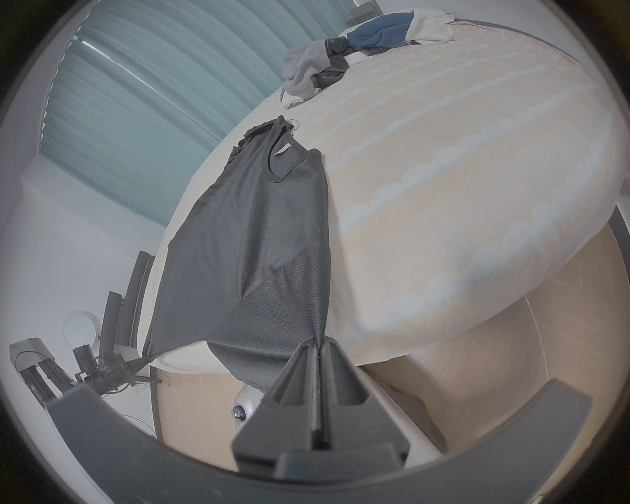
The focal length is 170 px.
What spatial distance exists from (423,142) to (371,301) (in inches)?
5.55

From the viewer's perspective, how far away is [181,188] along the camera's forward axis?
162.0 cm

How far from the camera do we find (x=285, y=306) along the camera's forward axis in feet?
0.401

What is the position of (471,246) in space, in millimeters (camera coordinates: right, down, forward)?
(94, -3, 79)

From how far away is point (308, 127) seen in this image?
24.9cm

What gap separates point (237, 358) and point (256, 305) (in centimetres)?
5.6

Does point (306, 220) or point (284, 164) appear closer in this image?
point (306, 220)

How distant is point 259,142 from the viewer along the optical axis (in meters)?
0.333

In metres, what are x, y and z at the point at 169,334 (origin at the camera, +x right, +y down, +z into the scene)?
(-0.276, 0.156, 0.239)

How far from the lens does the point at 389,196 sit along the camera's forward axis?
0.119 m

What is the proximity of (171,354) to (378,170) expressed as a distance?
0.462m

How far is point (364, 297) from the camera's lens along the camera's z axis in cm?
10.6

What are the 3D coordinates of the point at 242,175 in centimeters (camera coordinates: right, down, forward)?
(-13.7, -14.5, 29.0)

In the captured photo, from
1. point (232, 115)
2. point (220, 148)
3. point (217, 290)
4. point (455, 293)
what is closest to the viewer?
point (455, 293)

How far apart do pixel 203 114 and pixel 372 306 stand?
187.3 cm

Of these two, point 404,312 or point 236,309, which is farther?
point 236,309

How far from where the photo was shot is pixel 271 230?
0.576 feet

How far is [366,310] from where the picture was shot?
0.341 feet

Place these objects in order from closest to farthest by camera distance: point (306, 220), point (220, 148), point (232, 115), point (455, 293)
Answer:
point (455, 293), point (306, 220), point (220, 148), point (232, 115)

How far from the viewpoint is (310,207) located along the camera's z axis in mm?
150

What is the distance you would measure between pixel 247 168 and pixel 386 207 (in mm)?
285

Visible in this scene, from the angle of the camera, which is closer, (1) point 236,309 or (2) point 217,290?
(1) point 236,309

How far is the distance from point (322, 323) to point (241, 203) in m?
0.222
